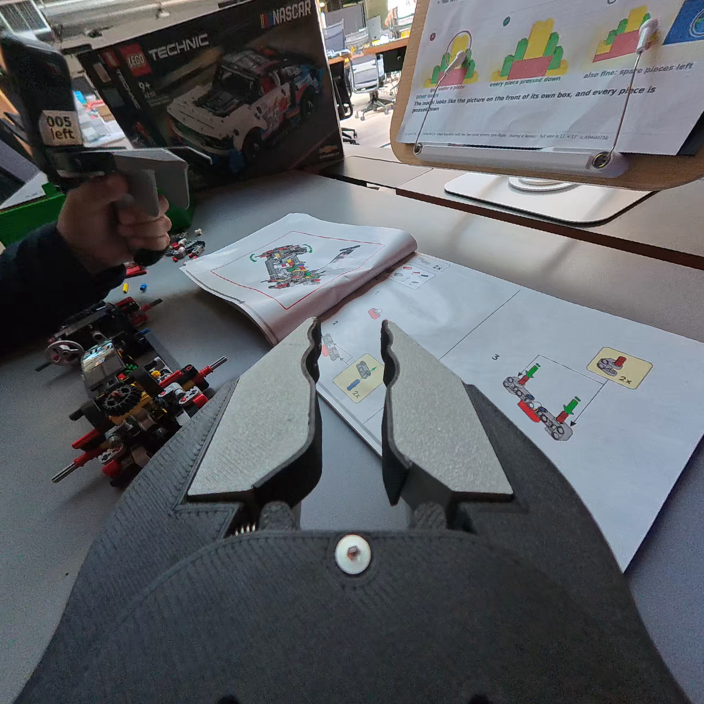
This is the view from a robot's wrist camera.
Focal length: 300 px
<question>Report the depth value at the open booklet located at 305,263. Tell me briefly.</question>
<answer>The open booklet located at 305,263 sits about 33.5 cm away.</answer>
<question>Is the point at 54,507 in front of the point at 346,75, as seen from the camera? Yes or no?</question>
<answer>Yes</answer>
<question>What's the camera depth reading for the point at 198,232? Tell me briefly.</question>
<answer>The depth is 50.8 cm.</answer>
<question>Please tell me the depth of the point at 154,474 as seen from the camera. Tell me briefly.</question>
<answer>Estimated at 6.6 cm.</answer>
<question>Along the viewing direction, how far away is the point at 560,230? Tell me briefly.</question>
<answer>Roughly 31.4 cm from the viewpoint.</answer>
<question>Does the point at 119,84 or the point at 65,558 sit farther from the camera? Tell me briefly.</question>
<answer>It's the point at 119,84.</answer>
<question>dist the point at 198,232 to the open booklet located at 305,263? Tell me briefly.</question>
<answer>Roughly 29.2 cm in a straight line.</answer>
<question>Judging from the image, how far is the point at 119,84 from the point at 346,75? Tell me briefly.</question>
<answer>That's roughly 342.0 cm.</answer>
